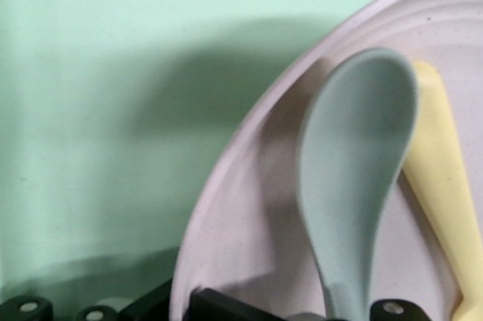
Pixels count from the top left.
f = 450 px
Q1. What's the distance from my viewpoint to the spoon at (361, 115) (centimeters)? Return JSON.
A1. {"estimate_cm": 12.8}

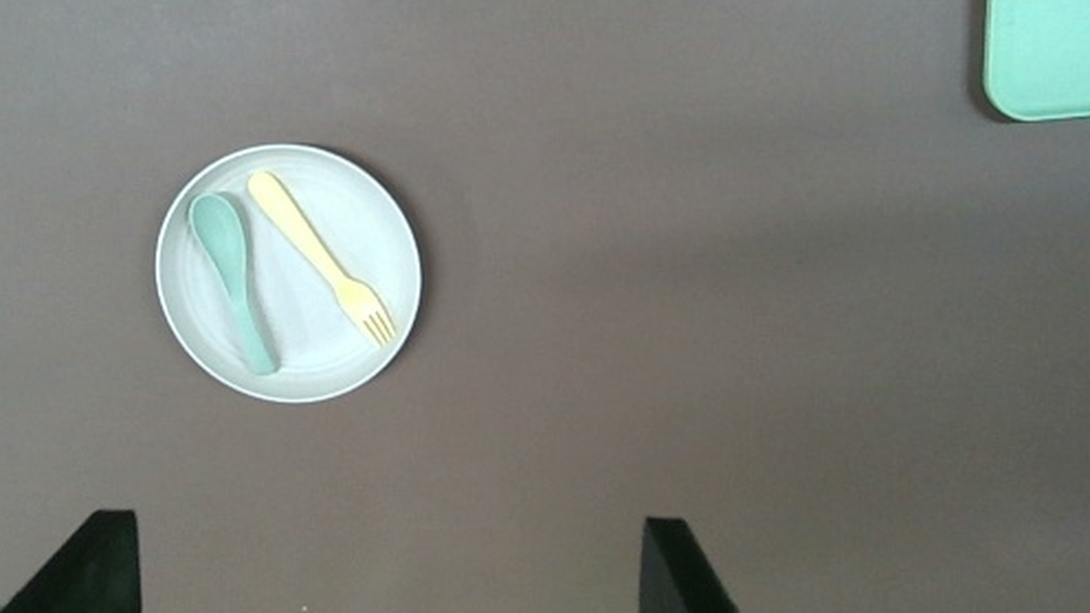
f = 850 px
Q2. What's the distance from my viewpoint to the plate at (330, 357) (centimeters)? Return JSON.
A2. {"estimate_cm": 66.1}

